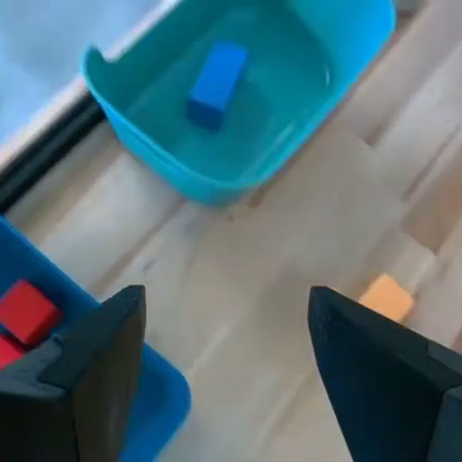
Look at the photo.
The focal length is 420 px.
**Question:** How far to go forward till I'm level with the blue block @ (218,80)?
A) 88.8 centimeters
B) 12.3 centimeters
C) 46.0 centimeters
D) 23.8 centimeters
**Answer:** D

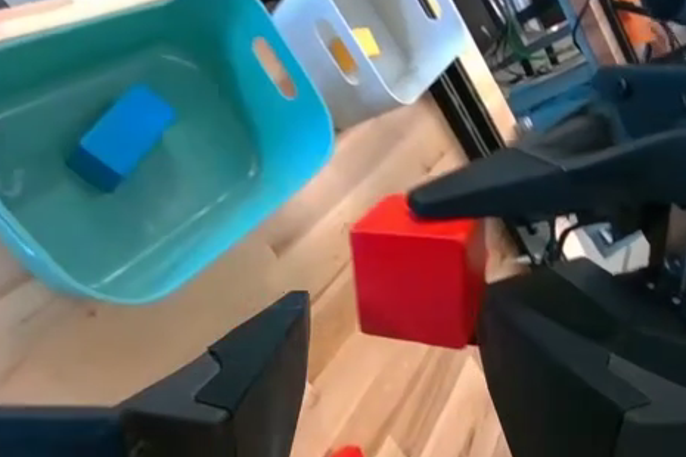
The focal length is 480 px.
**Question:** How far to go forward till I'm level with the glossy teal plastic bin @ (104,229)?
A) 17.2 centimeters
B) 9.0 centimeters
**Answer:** A

